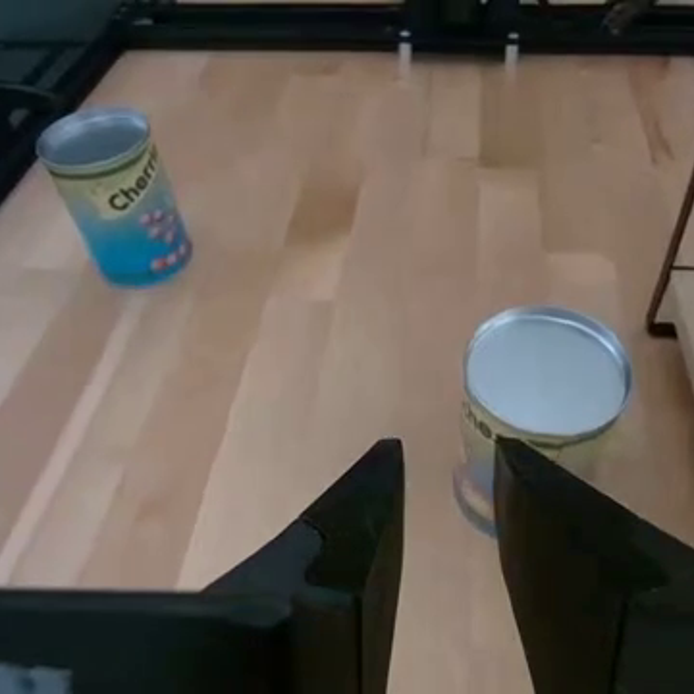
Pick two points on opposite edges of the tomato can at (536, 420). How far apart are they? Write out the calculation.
Real size ~ 5.9 cm
Edge pixels: (461, 414), (610, 426)
Size in pixels = sqrt((610 - 461)**2 + (426 - 414)**2) = 149 px
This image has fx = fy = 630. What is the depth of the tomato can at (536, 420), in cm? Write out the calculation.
Distance = focal length * real size / size in pixels = 630 * 5.9 / 149 = 24.9 cm
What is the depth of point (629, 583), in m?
0.060
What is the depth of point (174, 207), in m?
0.416
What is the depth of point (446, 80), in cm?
60.3
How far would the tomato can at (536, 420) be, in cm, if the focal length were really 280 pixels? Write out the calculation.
Distance = focal length * real size / size in pixels = 280 * 5.9 / 149 = 11.1 cm
